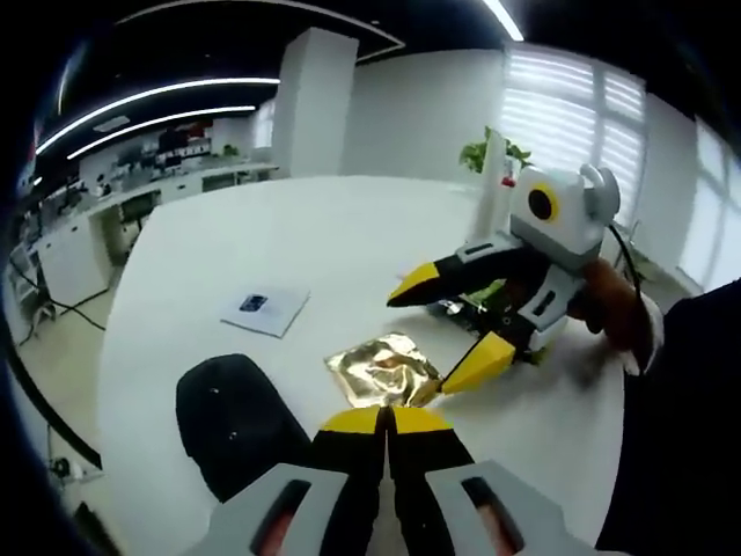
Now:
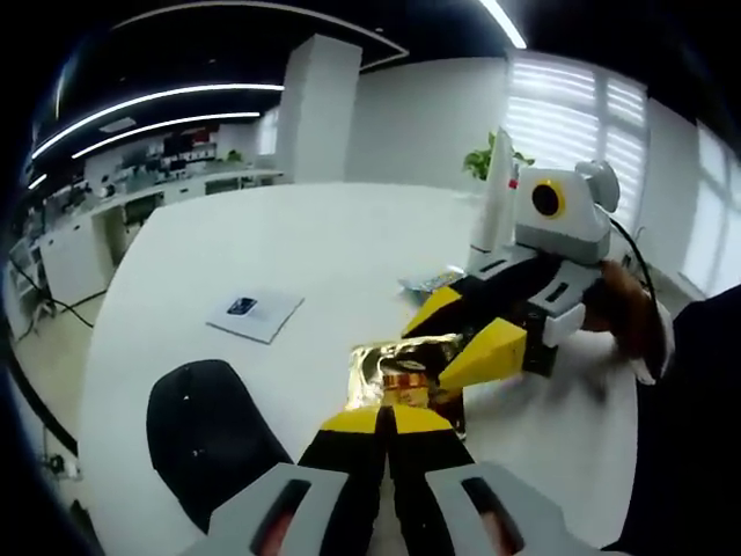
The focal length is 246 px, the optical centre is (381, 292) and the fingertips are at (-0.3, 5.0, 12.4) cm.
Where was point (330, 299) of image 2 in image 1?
[335, 294]
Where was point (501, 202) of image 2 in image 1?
[496, 196]
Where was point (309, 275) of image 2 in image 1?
[313, 271]
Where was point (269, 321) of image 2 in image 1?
[279, 317]
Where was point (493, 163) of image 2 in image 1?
[488, 159]
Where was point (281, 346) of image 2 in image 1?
[294, 340]
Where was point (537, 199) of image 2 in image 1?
[532, 202]
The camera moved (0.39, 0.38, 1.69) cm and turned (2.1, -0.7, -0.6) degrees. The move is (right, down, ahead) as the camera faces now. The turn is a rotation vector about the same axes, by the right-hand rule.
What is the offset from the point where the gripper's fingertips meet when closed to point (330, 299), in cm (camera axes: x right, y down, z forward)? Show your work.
Same point in image 1: (335, 294)
Lens distortion: small
Without the rotation = (335, 294) rotated by (-2.1, 0.7, 0.6) degrees = (338, 303)
Parallax in x = 338 − 330 = 8 px, too small to triangulate
Depth ≈ 20.6 cm
Right of the camera = (x − centre x) × depth / focal length = (330 − 381) × 20.6 / 246 = -4.3 cm
Down from the camera = (y − centre y) × depth / focal length = (299 − 292) × 20.6 / 246 = 0.6 cm
From the fingertips = (right, down, depth) − fingertips = (-4.3, 0.6, 20.6) − (-0.3, 5.0, 12.4) = (-4.0, -4.4, 8.2) cm
Between the fingers? no
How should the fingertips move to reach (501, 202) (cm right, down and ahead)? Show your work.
Same point in image 1: (496, 196)
Lens distortion: too large to triangulate
Depth ≈ 25.6 cm
Right of the camera ≈ 14.4 cm
Down from the camera ≈ -10.9 cm
From the fingertips = (right, down, depth) − fingertips = (14.4, -10.9, 25.6) − (-0.3, 5.0, 12.4) = (14.7, -15.9, 13.2) cm
Between the fingers? no
